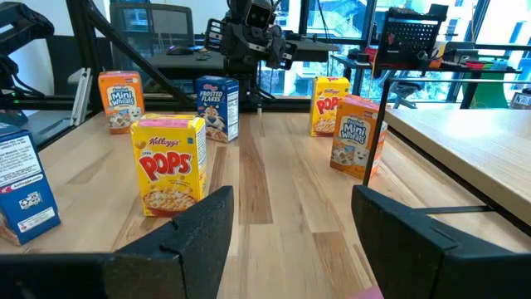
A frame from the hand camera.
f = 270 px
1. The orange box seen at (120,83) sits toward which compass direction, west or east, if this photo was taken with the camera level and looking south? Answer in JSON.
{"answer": "east"}
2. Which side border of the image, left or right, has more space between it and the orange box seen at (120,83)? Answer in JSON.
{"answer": "right"}
